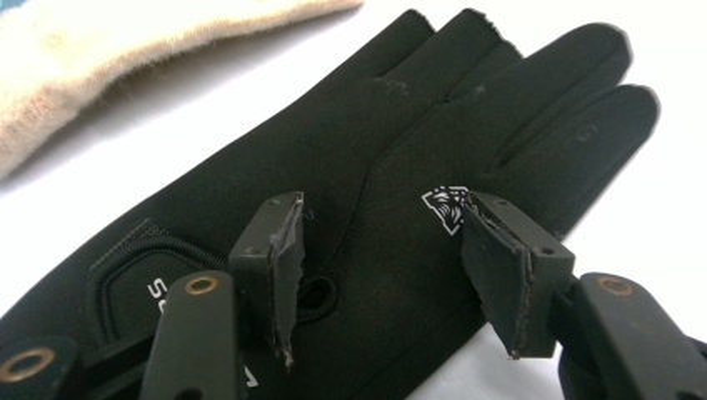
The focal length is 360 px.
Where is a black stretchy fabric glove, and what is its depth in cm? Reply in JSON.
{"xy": [436, 120], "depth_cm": 12.1}
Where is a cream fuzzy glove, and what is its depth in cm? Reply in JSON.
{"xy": [74, 42], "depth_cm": 13.2}
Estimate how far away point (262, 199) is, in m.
0.106
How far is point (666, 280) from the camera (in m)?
0.107
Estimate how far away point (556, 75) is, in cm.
12.9
